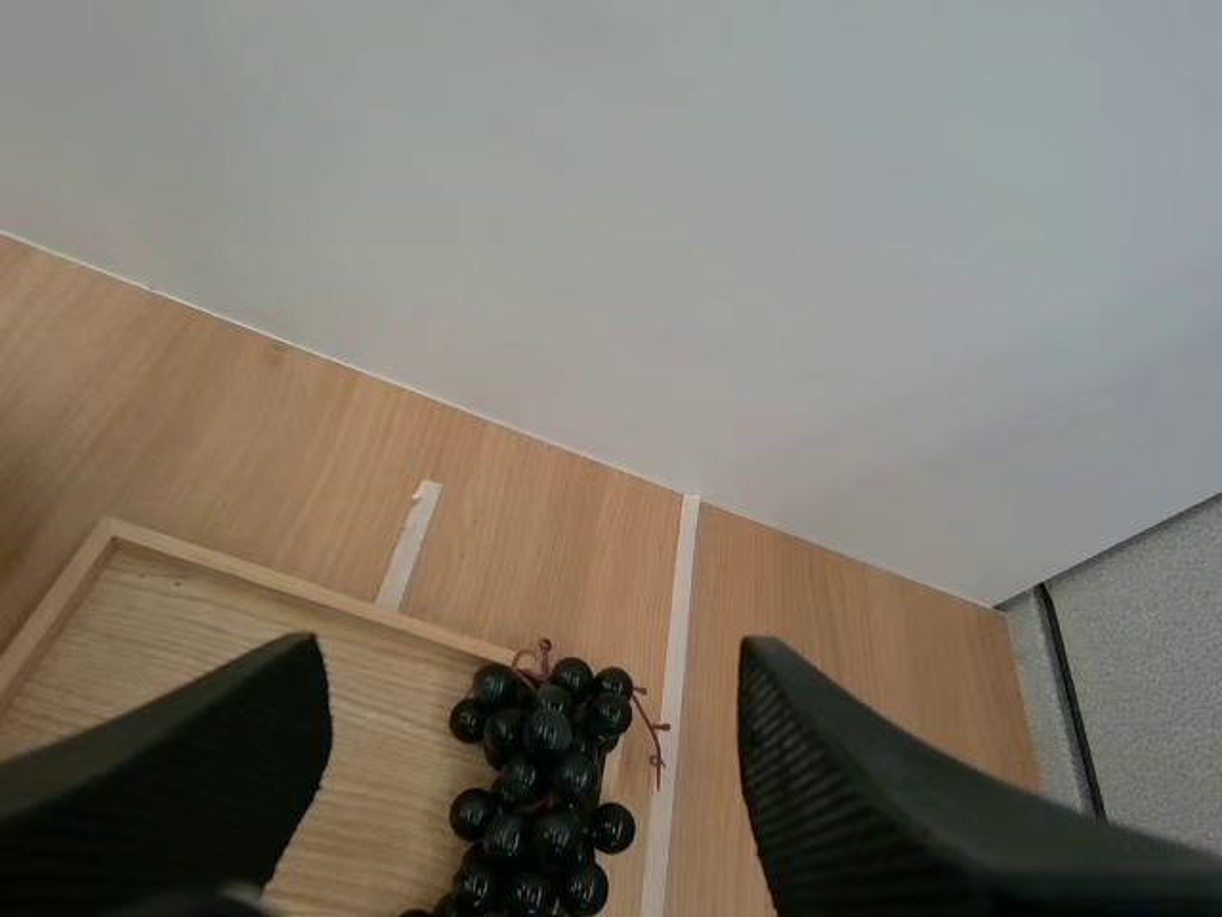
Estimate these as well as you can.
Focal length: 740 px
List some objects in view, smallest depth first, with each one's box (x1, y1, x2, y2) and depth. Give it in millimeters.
- black grape bunch: [401, 650, 636, 917]; 300 mm
- wooden tray: [0, 520, 512, 917]; 326 mm

